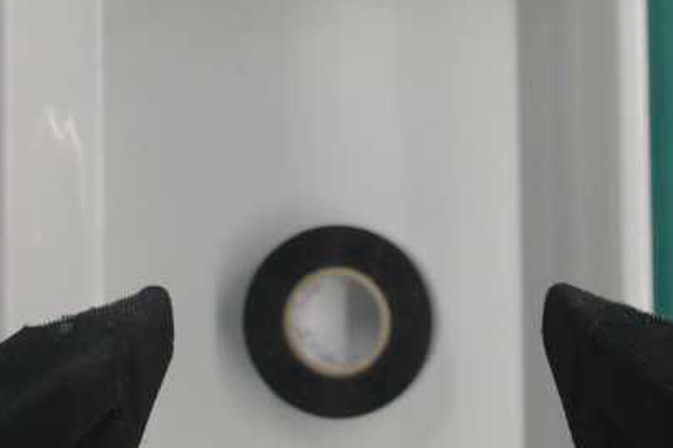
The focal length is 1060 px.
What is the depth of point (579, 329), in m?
0.136
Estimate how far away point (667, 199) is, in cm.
35.2
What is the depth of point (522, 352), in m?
0.364
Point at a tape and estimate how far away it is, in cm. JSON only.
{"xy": [338, 319], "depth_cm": 37.5}
